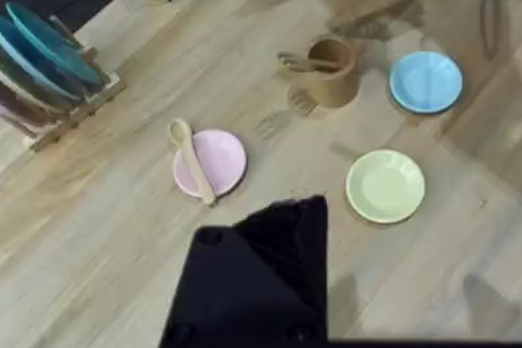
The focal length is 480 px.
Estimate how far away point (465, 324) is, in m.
0.44
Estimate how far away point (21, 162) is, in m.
0.55
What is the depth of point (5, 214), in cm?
52.4
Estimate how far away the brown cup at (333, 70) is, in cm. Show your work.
Actual span ≈ 7.5 cm
Edges: (333, 36), (333, 107)
Span in the image = 107 - 36 = 71 px
Depth = focal length * actual span / span in the image = 480 * 7.5 / 71 = 50.7 cm
